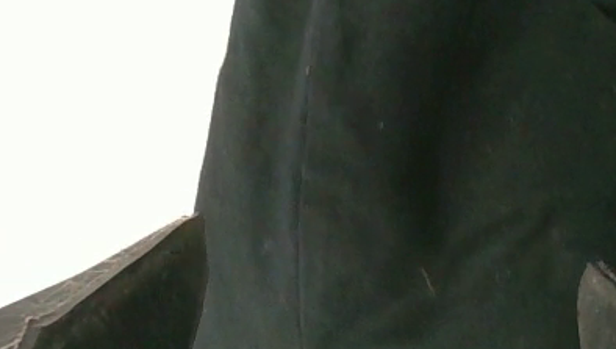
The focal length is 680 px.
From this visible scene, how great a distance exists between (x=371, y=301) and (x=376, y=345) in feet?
0.044

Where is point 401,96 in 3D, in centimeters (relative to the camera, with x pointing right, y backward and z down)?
(2.4, -16.7, -1.9)

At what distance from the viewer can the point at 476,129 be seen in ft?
0.534

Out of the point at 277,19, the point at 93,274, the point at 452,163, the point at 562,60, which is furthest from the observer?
the point at 277,19

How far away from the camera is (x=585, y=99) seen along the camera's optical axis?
14.4cm

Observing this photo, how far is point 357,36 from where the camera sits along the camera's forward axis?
0.168 metres

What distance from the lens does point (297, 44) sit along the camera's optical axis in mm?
187

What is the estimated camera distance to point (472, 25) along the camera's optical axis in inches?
6.15

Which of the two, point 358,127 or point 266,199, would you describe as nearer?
point 358,127

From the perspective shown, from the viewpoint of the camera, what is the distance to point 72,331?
9.8 cm

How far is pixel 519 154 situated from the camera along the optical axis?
157mm

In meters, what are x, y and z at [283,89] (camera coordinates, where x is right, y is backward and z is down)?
(-0.006, -0.193, -0.024)

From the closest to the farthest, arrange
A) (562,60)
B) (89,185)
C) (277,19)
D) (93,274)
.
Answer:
(93,274), (562,60), (277,19), (89,185)

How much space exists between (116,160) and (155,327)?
164mm

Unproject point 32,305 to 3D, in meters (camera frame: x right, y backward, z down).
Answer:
(-0.042, -0.109, 0.020)

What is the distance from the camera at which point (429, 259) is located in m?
0.177

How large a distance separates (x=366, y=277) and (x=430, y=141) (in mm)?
43

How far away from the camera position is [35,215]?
0.330 m

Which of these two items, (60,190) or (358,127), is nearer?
(358,127)

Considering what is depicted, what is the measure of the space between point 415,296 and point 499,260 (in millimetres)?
27

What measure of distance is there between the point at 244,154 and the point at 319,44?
48 millimetres

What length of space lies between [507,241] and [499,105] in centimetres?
3.4

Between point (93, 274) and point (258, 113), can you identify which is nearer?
point (93, 274)
